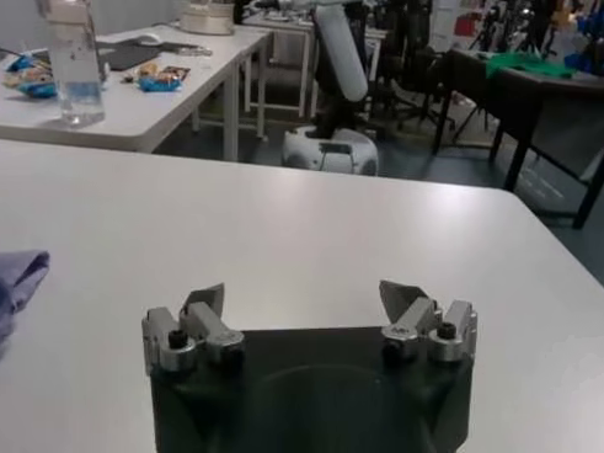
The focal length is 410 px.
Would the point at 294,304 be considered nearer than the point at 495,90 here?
Yes

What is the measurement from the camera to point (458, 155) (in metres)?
3.184

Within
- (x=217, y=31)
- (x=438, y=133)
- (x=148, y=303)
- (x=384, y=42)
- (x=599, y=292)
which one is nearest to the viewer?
(x=148, y=303)

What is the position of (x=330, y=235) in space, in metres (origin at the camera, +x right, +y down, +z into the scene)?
(0.032, 0.010, 0.454)

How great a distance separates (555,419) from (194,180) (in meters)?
0.463

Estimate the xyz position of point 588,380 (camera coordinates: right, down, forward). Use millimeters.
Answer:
(219, 118, 301)

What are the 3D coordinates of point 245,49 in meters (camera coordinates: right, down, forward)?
(-0.238, -0.744, 1.731)

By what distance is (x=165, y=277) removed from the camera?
0.369 metres

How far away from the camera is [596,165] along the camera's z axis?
6.915 feet

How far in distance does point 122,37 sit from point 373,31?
7.841 ft

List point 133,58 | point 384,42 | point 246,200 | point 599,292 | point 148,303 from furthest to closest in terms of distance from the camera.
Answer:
1. point 384,42
2. point 133,58
3. point 246,200
4. point 599,292
5. point 148,303

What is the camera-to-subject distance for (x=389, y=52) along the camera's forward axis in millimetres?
3549

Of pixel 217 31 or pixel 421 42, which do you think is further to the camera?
pixel 421 42

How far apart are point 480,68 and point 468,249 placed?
2.272 meters

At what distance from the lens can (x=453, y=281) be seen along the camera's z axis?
0.398m

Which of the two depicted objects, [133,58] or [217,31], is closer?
[133,58]

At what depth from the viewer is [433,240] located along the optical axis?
46.4cm

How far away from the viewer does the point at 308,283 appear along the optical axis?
1.241ft

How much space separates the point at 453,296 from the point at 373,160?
2035 mm

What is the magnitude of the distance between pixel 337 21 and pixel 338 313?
77.41 inches

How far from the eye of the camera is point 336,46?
2.051m

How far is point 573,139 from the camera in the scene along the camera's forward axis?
7.245 feet
